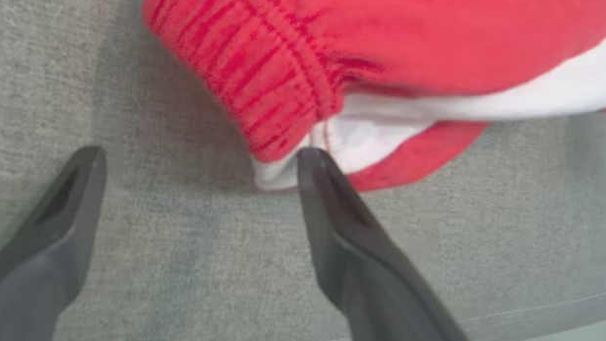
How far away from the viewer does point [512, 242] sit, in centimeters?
24.8 cm

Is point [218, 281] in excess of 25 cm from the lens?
No

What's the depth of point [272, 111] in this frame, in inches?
3.4 in

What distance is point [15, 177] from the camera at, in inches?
3.6 in

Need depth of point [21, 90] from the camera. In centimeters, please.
9.1 cm

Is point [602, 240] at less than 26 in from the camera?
Yes

